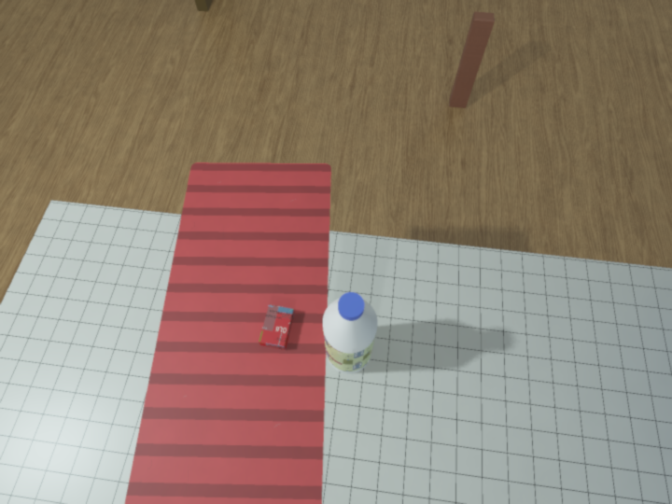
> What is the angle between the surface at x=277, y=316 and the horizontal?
Approximately 0 degrees
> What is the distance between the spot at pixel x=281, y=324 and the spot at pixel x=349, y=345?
Approximately 0.177 metres
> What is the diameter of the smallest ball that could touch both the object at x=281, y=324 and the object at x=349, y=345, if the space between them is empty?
Approximately 0.061 metres
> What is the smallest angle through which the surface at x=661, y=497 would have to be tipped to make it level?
Approximately 0 degrees
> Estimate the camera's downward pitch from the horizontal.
Approximately 63 degrees
